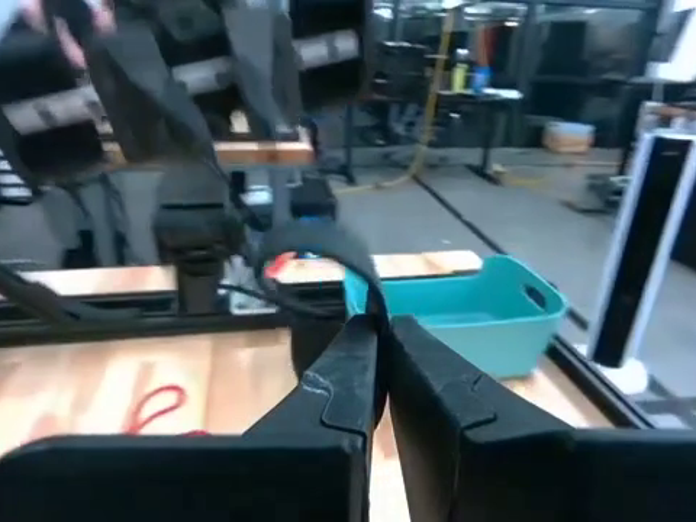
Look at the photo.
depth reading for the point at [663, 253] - 1.61 meters
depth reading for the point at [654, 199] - 1.54 meters
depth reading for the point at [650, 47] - 3.86 meters
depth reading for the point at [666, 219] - 1.54 meters
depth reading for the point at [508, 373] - 0.46 meters
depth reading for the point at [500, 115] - 4.28 meters
